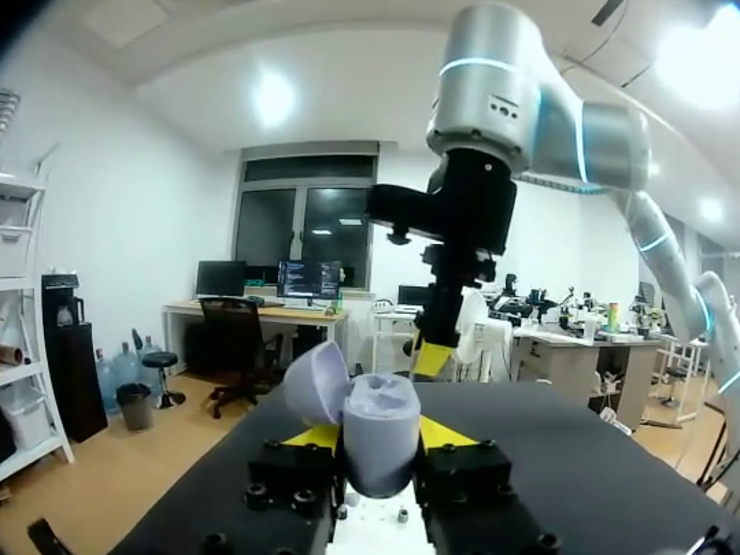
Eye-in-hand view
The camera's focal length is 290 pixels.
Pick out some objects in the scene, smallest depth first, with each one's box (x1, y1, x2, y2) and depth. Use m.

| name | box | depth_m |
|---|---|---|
| wooden desk | [510, 328, 661, 430] | 1.309 |
| black round stool | [141, 352, 186, 408] | 1.653 |
| black office chair | [200, 296, 282, 418] | 1.738 |
| wooden desk | [163, 300, 348, 373] | 2.344 |
| computer monitor | [196, 260, 245, 297] | 2.478 |
| computer monitor | [277, 260, 340, 300] | 2.514 |
| computer monitor | [397, 285, 430, 307] | 2.635 |

